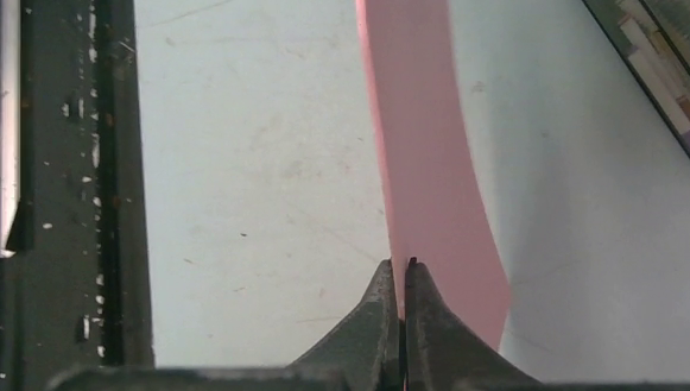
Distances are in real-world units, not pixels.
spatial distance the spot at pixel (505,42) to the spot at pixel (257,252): 280 millimetres
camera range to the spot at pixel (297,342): 363 millimetres
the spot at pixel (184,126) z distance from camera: 396 millimetres
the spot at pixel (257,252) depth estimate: 377 millimetres
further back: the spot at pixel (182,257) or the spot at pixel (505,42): The spot at pixel (505,42)
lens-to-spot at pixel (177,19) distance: 418 millimetres
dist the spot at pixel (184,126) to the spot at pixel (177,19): 88 millimetres
